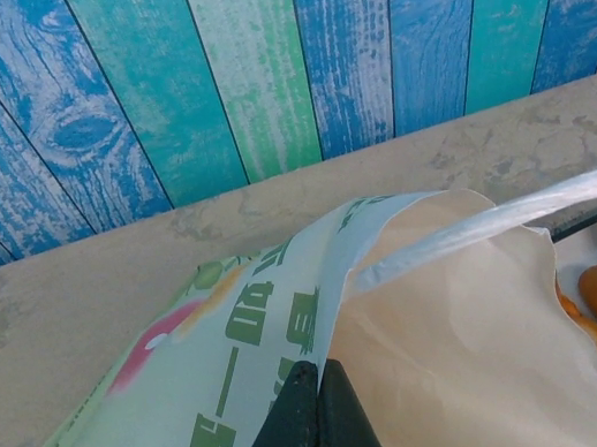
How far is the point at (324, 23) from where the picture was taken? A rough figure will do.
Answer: 18 in.
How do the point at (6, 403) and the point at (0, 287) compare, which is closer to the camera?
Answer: The point at (6, 403).
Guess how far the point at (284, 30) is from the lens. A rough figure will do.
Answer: 17 in.
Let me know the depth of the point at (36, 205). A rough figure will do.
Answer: 19 in.
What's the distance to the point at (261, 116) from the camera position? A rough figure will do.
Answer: 20 in.
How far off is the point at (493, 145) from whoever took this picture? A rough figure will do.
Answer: 20 in.
